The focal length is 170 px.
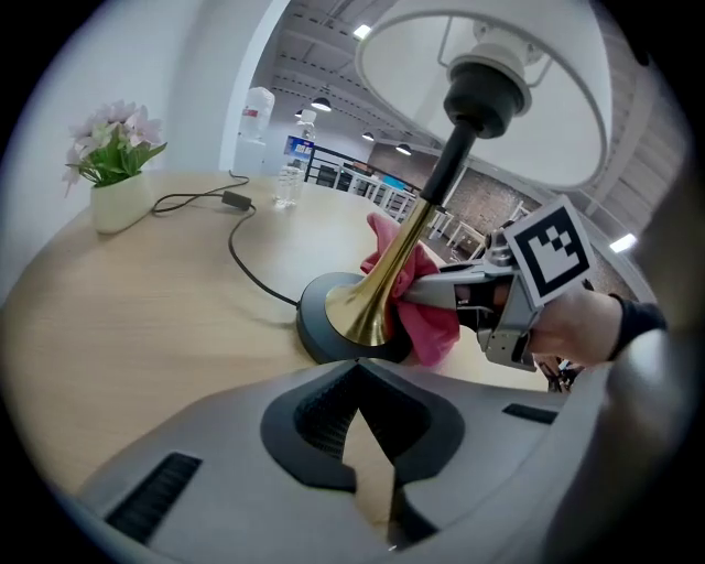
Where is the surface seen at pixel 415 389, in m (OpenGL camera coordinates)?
(0.028, -0.051, -0.065)

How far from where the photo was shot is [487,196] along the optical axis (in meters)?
3.633

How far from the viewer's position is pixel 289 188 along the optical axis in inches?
14.50

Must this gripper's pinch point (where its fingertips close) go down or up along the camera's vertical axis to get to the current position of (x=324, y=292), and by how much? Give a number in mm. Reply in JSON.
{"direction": "up", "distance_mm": 37}

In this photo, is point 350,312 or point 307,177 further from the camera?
point 307,177

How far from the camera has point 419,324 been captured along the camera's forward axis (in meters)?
0.174

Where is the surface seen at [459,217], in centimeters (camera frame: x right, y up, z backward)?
(320.6, 182.2, -438.4)

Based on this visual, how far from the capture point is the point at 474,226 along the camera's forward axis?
4.046 m

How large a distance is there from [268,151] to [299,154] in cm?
543.9

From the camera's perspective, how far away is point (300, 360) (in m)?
0.139

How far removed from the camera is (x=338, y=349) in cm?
14.2

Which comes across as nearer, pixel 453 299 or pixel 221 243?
pixel 453 299

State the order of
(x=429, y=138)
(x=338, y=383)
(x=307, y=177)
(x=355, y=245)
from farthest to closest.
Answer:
(x=429, y=138) → (x=307, y=177) → (x=355, y=245) → (x=338, y=383)

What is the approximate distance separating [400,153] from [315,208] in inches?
253.91

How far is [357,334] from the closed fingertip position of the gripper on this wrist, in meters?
0.046

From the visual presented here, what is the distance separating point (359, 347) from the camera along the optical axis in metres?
0.150

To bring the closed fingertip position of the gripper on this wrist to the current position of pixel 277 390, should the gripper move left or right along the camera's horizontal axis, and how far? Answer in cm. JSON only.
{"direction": "left", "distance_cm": 4.4}

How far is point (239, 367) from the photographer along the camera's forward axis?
0.368ft

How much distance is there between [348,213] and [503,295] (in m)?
0.488

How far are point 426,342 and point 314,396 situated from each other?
5.69 inches

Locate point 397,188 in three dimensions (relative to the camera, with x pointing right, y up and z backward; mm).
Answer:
(854, 1765, -3021)

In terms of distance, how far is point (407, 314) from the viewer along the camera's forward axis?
7.00 inches

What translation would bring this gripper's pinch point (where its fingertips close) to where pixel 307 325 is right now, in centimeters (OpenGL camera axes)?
(-5.1, 0.9, -3.7)

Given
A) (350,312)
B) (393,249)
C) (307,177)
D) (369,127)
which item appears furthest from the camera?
(369,127)

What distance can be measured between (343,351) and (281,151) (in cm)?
588.4

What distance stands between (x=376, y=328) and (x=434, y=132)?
590.4 centimetres

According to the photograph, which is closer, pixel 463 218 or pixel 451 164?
pixel 451 164
